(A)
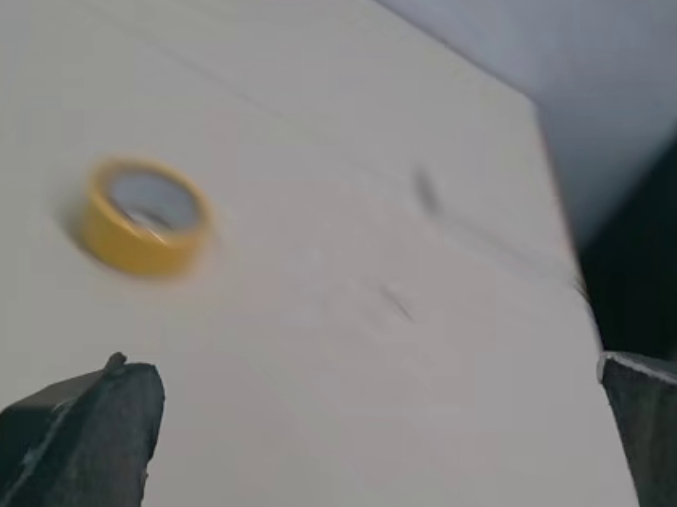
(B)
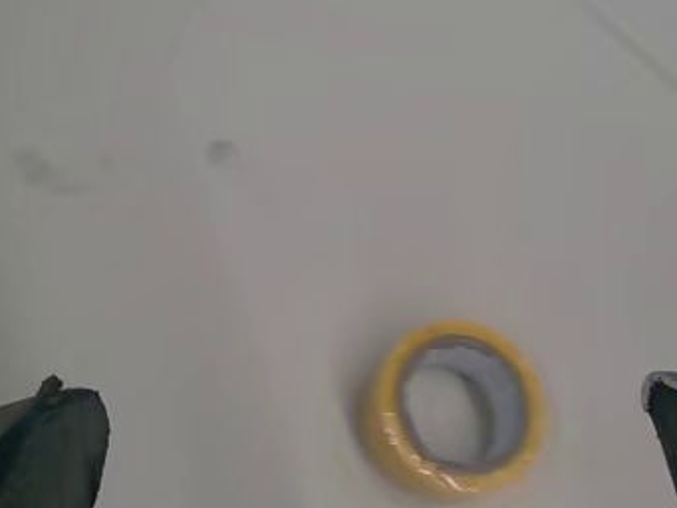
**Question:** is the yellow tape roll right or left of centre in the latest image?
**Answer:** Right

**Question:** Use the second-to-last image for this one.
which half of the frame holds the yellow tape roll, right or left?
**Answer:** Left

